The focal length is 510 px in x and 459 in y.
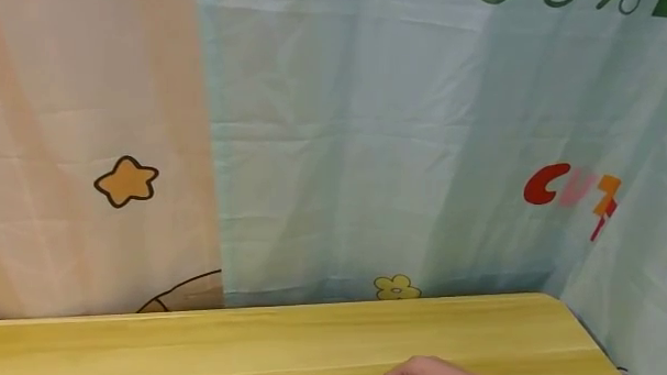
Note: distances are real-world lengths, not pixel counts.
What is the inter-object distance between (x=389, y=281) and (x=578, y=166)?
0.373 meters

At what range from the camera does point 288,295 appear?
0.872 m

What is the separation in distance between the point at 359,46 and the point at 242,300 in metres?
0.480

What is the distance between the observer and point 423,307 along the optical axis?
2.730 ft

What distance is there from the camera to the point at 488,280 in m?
0.925

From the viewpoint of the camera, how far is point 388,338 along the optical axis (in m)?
0.759

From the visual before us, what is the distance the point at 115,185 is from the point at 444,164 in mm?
460

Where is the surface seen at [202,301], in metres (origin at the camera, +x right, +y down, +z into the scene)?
(-0.225, 0.216, 0.857)

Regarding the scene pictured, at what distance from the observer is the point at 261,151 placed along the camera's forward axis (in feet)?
2.346

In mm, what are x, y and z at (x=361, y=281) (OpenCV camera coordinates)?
(49, 182, 876)

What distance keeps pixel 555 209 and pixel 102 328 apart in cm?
76.4

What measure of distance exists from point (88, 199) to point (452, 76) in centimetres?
51.8

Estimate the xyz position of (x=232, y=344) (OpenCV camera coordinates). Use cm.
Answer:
(-14.9, 25.6, 72.4)

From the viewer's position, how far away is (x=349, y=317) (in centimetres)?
79.5

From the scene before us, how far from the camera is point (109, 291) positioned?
0.779 meters

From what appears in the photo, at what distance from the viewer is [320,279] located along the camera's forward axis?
87.3cm

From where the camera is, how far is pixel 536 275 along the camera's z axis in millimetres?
943
